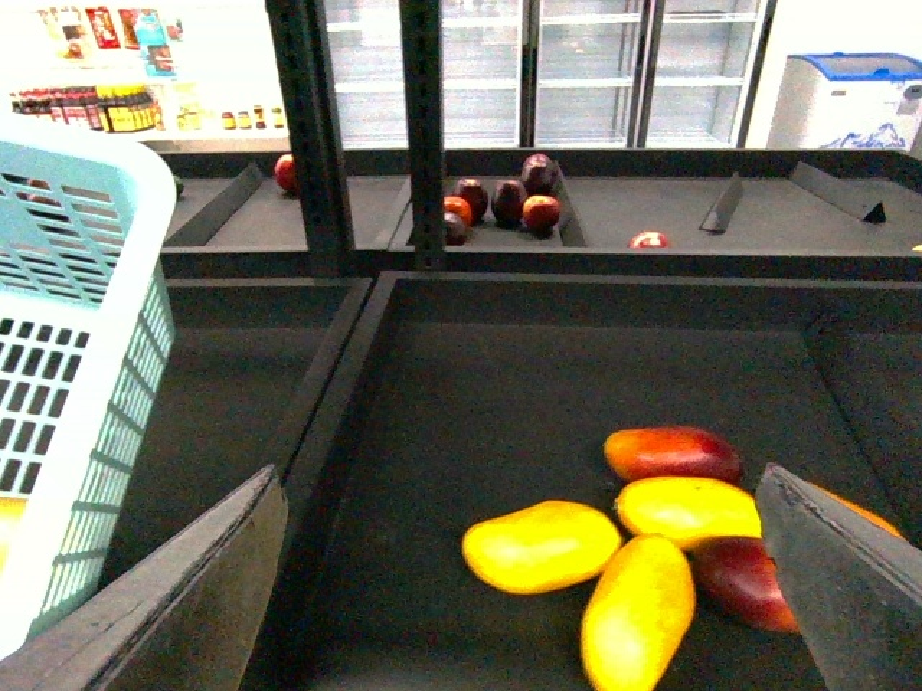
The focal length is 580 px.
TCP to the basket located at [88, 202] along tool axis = 24.2 centimeters.
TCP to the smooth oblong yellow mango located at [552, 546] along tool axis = 24.9 centimeters.
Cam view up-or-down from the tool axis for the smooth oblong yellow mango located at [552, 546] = Down.
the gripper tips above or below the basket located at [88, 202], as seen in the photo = Below.
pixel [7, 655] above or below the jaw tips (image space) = Below.
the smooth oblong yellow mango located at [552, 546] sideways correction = Right: 6.5 centimeters.
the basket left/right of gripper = Left.
